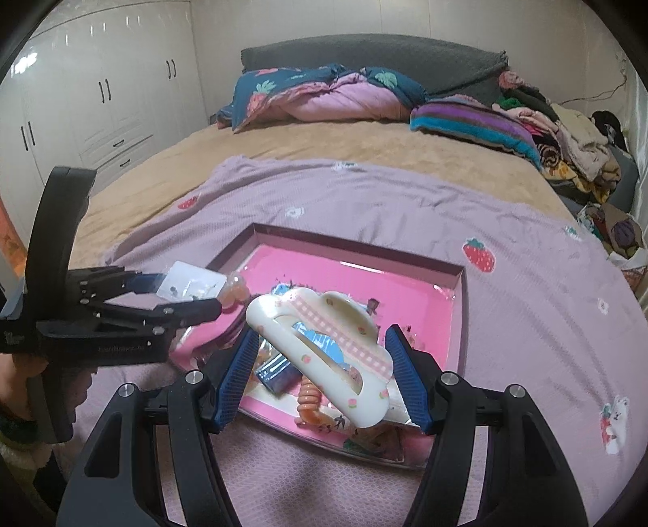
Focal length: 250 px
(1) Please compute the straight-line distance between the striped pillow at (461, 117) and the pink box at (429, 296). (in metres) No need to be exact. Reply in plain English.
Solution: The estimated distance from the pink box at (429, 296) to the striped pillow at (461, 117) is 0.92 metres.
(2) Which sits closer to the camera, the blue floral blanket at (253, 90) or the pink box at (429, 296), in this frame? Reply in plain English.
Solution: Between the blue floral blanket at (253, 90) and the pink box at (429, 296), the lens is nearest to the pink box.
